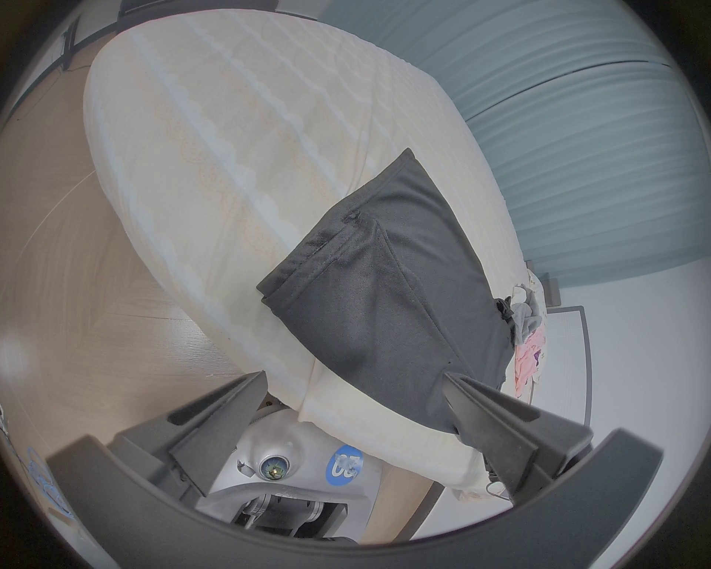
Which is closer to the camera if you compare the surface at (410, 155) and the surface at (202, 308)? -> the surface at (202, 308)
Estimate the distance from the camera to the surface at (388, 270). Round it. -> 18 cm
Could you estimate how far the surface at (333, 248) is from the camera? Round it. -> 15 cm
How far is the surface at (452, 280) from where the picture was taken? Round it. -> 28 cm
